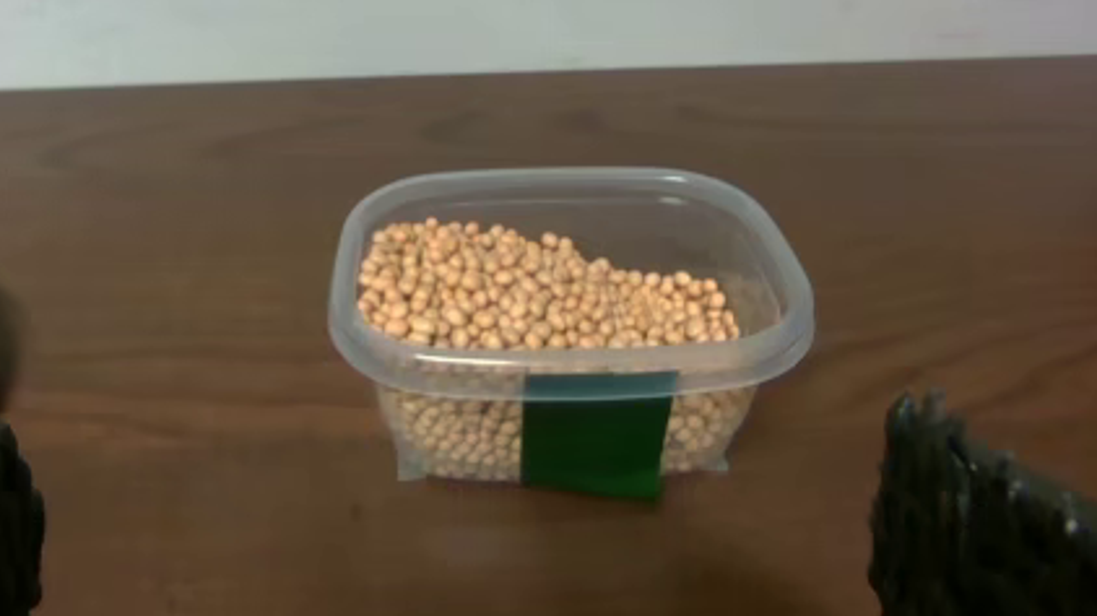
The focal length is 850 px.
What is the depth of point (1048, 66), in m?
0.592
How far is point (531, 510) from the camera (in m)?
0.290
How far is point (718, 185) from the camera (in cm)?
33.3
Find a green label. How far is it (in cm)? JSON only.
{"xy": [593, 435], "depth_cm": 26.6}
